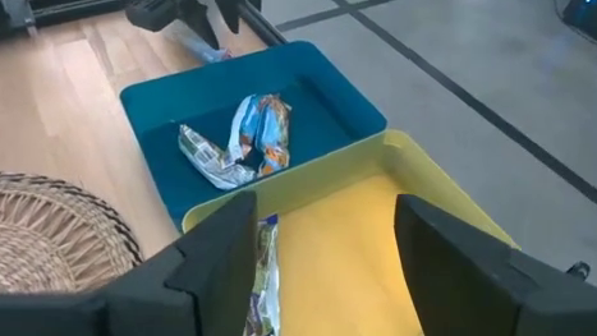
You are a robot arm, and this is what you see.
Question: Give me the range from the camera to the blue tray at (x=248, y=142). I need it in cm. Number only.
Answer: 48.0

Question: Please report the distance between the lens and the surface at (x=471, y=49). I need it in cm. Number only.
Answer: 222.1

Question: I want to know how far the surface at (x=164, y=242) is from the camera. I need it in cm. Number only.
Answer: 41.7

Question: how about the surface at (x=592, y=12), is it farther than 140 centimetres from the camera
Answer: yes

